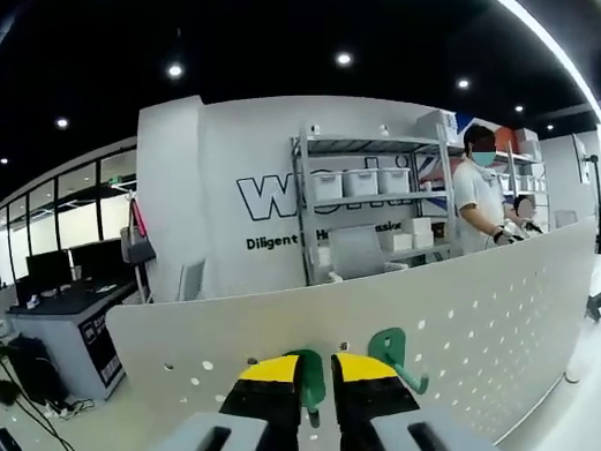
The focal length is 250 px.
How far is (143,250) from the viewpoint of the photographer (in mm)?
1943

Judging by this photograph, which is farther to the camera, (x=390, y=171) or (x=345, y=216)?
(x=345, y=216)

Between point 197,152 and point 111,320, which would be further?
point 197,152

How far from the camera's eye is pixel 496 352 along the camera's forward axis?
146 millimetres

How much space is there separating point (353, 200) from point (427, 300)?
2016mm

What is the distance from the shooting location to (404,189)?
2.118 meters

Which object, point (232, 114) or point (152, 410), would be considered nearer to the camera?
point (152, 410)

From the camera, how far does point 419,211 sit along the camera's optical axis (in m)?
2.770

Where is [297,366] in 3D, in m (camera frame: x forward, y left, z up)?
(0.098, 0.002, -0.064)

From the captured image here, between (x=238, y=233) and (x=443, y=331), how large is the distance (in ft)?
8.190

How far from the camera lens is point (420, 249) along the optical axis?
2208mm

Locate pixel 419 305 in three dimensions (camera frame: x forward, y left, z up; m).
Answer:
(0.128, -0.071, -0.047)

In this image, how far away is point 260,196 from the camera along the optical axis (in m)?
2.536

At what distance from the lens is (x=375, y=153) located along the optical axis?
268.7 cm

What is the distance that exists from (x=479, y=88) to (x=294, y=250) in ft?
11.759

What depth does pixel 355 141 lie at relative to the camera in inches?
85.40

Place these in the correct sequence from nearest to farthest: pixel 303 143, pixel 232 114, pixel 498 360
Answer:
pixel 498 360 < pixel 303 143 < pixel 232 114

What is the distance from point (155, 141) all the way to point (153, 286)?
4.834 ft

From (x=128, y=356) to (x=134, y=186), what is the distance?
3.383 metres

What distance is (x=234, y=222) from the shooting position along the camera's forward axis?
2.504m

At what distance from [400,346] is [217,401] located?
0.119 m

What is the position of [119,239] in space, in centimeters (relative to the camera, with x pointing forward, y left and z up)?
(245.9, 229.4, -13.3)

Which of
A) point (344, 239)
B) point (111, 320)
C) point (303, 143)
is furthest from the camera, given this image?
point (344, 239)
